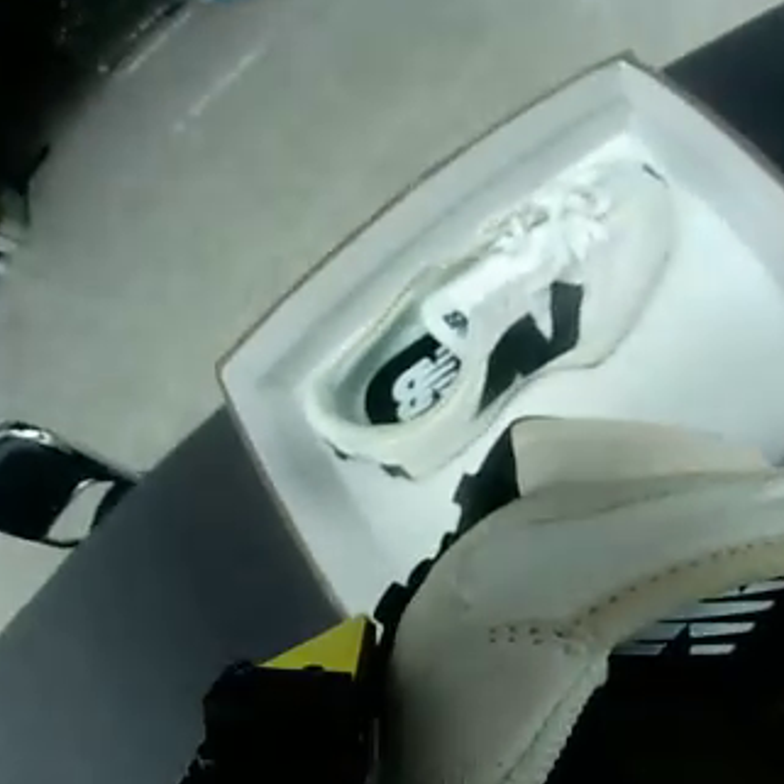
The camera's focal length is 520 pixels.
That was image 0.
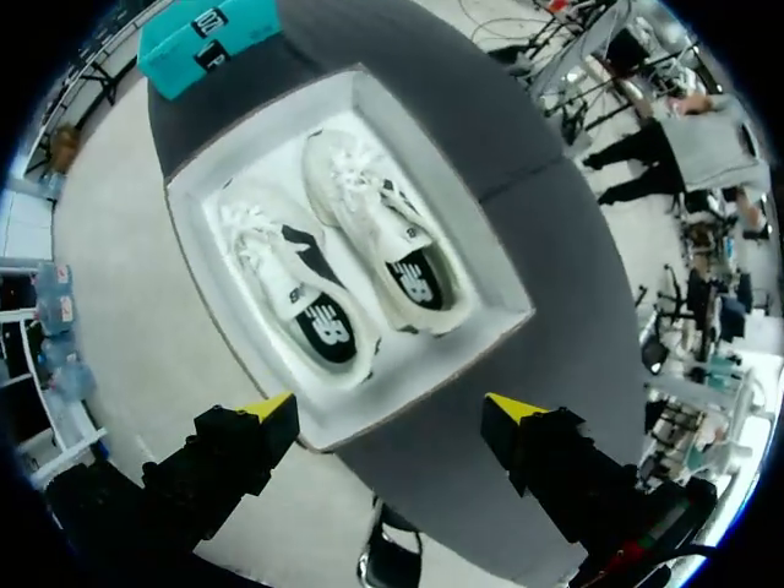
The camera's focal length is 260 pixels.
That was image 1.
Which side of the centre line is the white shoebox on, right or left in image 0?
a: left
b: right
b: right

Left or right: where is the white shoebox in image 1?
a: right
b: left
b: left

